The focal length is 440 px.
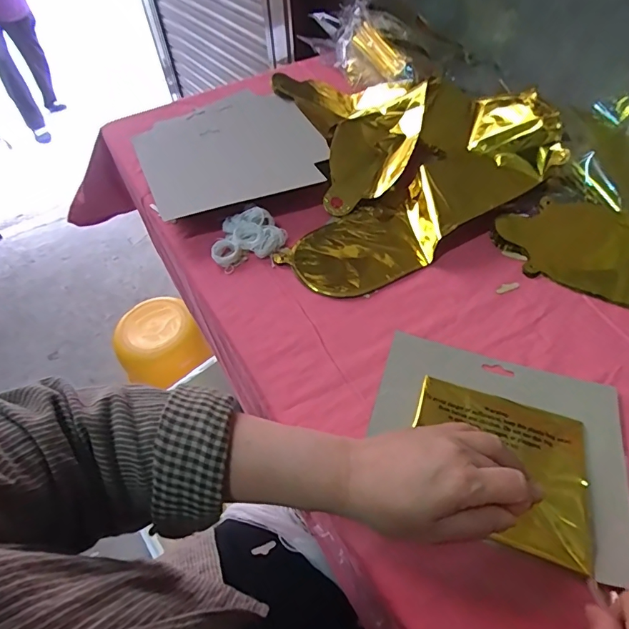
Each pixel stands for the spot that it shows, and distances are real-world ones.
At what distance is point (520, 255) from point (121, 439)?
435mm

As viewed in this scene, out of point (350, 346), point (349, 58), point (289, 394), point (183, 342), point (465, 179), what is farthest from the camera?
point (183, 342)

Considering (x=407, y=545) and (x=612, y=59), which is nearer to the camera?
(x=407, y=545)

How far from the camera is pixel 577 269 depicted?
1.544ft

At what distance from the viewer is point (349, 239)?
1.650 feet

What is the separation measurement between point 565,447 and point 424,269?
217 mm

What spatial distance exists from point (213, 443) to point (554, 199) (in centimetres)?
46.4

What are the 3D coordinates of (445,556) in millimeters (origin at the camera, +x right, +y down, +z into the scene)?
(89, 165, 296)

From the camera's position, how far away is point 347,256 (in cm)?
48.1

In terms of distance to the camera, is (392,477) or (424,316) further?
(424,316)

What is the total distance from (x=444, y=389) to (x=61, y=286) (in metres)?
1.51

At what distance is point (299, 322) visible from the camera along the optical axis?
41.9 cm

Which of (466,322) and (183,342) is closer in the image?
(466,322)

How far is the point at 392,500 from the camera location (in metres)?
0.28

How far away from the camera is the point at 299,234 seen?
0.50 metres

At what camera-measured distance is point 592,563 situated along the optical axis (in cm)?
29.0

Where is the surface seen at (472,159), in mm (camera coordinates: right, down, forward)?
(193, -190, 542)

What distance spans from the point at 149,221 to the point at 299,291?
228 millimetres

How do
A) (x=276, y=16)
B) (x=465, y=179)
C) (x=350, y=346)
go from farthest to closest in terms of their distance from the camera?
(x=276, y=16)
(x=465, y=179)
(x=350, y=346)

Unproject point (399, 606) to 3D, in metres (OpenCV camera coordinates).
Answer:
(0.054, 0.187, 0.276)

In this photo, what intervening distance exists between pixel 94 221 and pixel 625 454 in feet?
2.62

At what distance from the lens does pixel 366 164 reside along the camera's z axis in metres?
0.54

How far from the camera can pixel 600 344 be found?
1.369ft
